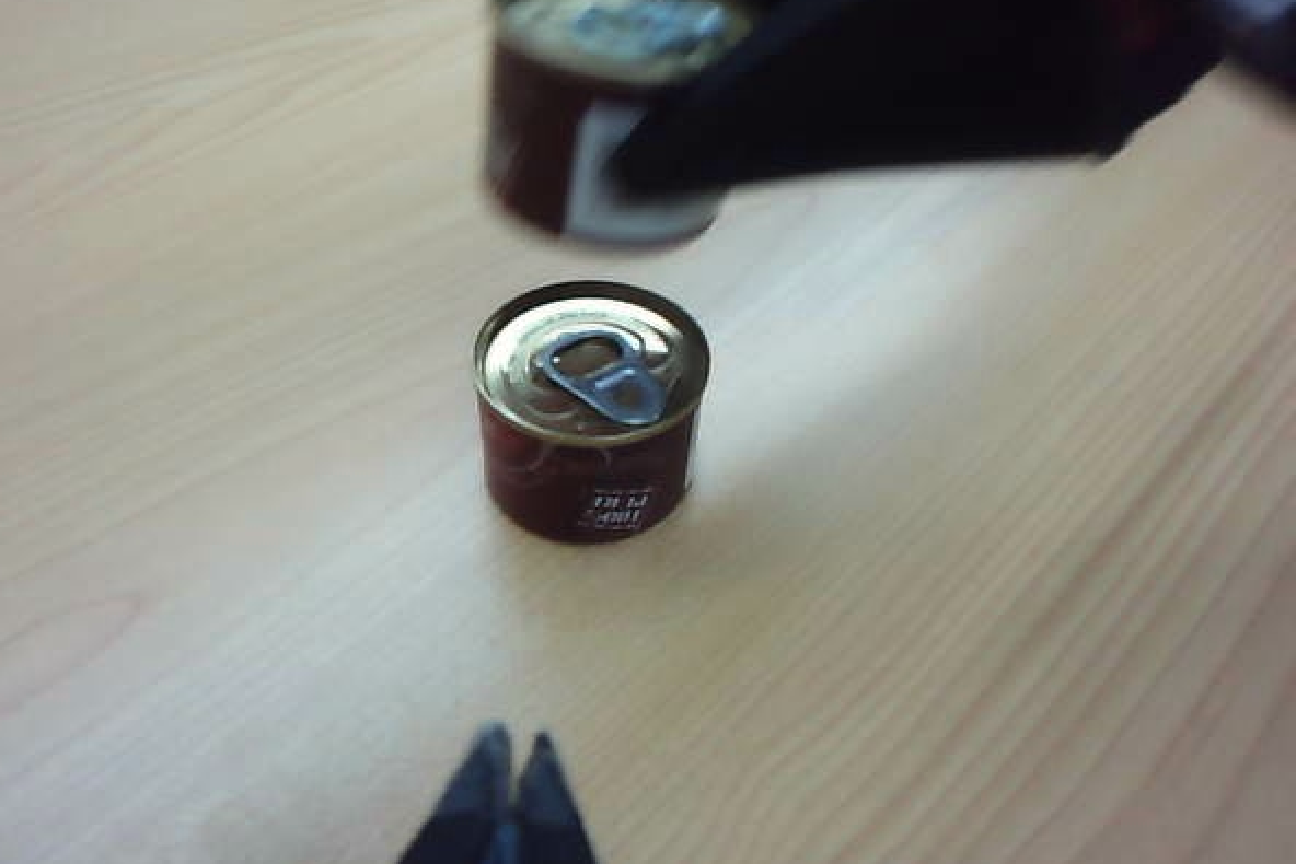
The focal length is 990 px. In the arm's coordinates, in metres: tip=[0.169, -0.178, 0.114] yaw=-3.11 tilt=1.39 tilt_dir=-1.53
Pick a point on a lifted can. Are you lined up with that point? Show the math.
Lifted can: pixel (605, 103)
Where the gripper would land if lowered vertically: below the image
Error right in the image ≈ 0.007 m
Error up in the image ≈ 0.119 m
Image right, in the arm's axes = (cos(yaw), sin(yaw)) = (cos(-3.11), sin(-3.11)) = (-1.000, -0.032)
Image up, in the arm's axes = (-sin(yaw), cos(yaw)) = (0.032, -1.000)
Move = error right × image right + error up × image up = 0.007 × (-1.000, -0.032) + 0.119 × (0.032, -1.000) = (-0.003, -0.119) m
Target = tip + move = (0.169, -0.178) + (-0.003, -0.119) = (0.166, -0.297) m
Distance to move = √((-0.003)² + (-0.119)²) = 0.119 m
Lined up (within 0.02 m)? 0.119 ≥ 0.02, so no
